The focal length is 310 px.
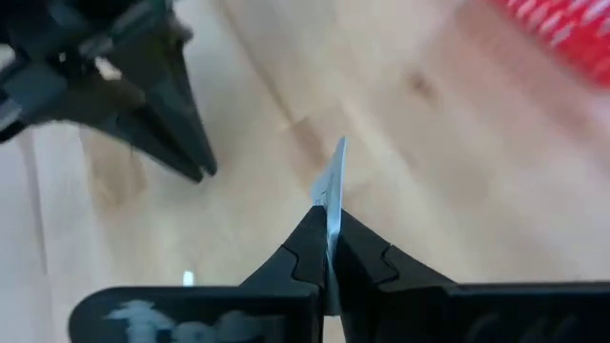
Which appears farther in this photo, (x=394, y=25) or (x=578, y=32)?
(x=394, y=25)

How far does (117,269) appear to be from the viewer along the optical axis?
0.617 ft

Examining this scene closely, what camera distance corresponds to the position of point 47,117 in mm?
134

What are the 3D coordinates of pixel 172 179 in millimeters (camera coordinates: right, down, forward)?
(-82, 6, 196)

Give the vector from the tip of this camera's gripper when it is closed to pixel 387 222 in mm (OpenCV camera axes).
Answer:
(31, 7, 41)

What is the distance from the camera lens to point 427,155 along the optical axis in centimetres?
15.4

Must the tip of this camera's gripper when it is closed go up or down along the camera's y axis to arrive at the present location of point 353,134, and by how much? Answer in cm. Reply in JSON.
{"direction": "up", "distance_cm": 3.8}

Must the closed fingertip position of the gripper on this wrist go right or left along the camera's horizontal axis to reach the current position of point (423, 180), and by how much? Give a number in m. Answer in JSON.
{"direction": "right", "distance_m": 0.048}

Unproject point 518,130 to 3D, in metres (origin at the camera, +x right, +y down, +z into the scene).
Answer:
(0.102, -0.019, 0.145)

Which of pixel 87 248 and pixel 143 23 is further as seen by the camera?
pixel 87 248

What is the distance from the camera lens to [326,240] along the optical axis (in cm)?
8.1

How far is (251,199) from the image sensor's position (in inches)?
6.91

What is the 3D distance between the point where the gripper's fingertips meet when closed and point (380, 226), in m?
0.051

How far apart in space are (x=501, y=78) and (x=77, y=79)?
20.0cm

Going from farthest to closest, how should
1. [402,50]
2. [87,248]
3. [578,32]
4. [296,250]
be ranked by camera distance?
[87,248] > [402,50] > [578,32] > [296,250]

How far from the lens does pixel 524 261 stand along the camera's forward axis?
0.424 ft

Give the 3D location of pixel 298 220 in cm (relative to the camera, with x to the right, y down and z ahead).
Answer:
(-0.2, 2.6, 16.4)

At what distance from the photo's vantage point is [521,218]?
0.134 meters

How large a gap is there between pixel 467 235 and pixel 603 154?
0.218 ft

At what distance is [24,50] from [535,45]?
231mm

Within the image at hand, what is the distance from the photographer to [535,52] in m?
0.153

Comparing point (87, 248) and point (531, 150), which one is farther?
point (87, 248)

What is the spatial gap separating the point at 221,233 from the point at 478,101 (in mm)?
152

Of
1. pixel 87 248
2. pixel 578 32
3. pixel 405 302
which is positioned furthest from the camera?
pixel 87 248

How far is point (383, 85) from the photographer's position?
0.565 feet

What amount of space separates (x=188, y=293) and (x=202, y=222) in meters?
0.153

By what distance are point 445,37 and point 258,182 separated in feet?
0.429
